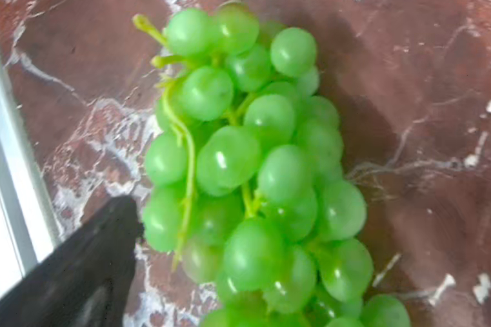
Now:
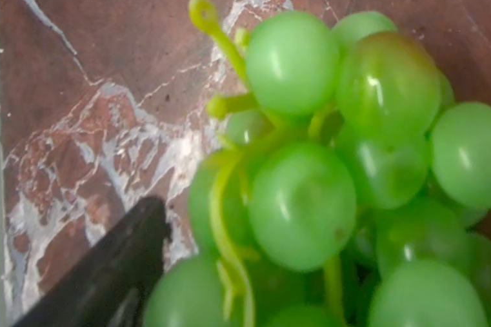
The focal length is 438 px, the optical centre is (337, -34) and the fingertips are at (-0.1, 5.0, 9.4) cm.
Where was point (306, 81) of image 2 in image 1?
[196, 37]
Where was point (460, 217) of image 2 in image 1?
[296, 85]
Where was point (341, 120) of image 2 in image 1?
[224, 55]
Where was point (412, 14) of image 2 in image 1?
out of view
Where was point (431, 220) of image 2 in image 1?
[276, 87]
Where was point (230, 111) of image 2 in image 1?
[165, 64]
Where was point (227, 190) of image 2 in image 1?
[169, 95]
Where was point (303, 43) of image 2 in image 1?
[190, 20]
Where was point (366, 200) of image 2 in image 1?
[240, 85]
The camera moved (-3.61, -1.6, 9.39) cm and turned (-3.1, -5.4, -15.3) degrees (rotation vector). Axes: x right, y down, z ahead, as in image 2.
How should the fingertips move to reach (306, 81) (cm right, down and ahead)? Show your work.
Match in image 1: (196, 37)
Lens distortion: small
With the camera's turn undone = (196, 37) rotated by (3.1, 5.4, 15.3) degrees = (230, -21)
Disparity in y = -21 - 81 = -102 px
Pixels from centre = -21 - (-34) = 13 px
Depth = (focal length * move down - pixels from centre * move ahead) / disparity = (438 * (-1.6) - 13 * 9.39) / (-102) = (-700.8 - 122.07) / (-102) = -822.87 / (-102) = 8.1 cm
Right of the camera = (x - centre x) * depth / focal length = (306 - 337) * 8.1 / 438 = -0.6 cm
Down from the camera = (y - centre y) * depth / focal length = (81 - (-34)) * 8.1 / 438 = 2.1 cm
Offset = (right, down, depth) - fingertips = (-0.6, 2.1, 8.1) - (-0.1, 5.0, 9.4) = (-0.5, -2.9, -1.3) cm
Would closing now pinch that exact spot? no
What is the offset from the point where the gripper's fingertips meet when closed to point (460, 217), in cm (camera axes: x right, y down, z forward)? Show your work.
Match in image 1: (296, 85)
Lens distortion: small
With the camera's turn undone = (296, 85) rotated by (3.1, 5.4, 15.3) degrees = (311, 50)
Disparity in y = 50 - 217 = -167 px
Pixels from centre = 50 - (-34) = 84 px
Depth = (focal length * move down - pixels from centre * move ahead) / disparity = (438 * (-1.6) - 84 * 9.39) / (-167) = (-700.8 - 788.76) / (-167) = -1489.56 / (-167) = 8.9 cm
Right of the camera ~ 2.5 cm
Down from the camera ~ 4.8 cm
Offset = (right, down, depth) - fingertips = (2.5, 4.8, 8.9) - (-0.1, 5.0, 9.4) = (2.6, -0.2, -0.5) cm
Would closing now pinch that exact spot? maybe
